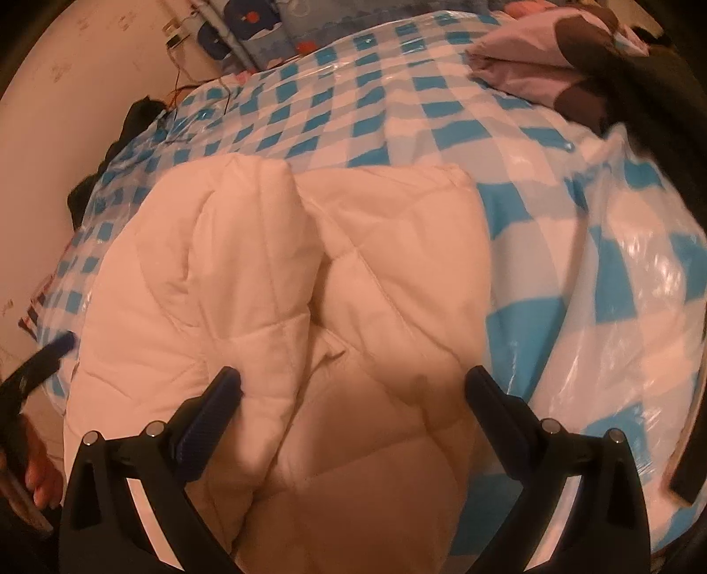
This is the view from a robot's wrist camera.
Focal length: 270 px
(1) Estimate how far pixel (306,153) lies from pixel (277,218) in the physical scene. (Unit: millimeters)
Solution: Best guess: 301 millimeters.
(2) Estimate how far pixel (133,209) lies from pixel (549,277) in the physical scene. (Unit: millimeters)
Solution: Best guess: 870 millimeters.
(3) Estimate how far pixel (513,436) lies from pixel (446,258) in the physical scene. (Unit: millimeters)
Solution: Best guess: 87 millimeters.
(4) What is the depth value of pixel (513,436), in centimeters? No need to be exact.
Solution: The depth is 7 centimeters.
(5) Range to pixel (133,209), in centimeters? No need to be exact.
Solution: It's 54 centimeters away.
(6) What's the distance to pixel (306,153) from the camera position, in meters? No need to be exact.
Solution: About 0.35 meters.
